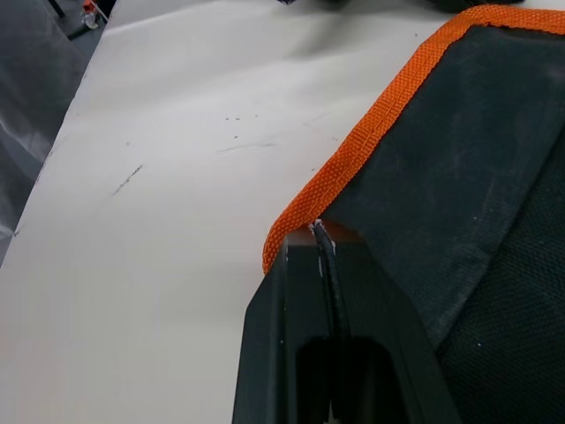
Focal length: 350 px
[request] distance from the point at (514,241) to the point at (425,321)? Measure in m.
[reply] Roughly 0.034 m.
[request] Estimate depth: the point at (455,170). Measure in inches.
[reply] 4.3 in, roughly.
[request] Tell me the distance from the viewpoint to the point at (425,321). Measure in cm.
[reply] 8.5 cm.
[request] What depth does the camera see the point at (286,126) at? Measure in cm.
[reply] I'd say 12.5 cm.
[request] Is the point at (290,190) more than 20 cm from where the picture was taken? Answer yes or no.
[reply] no
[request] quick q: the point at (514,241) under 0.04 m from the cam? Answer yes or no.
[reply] no
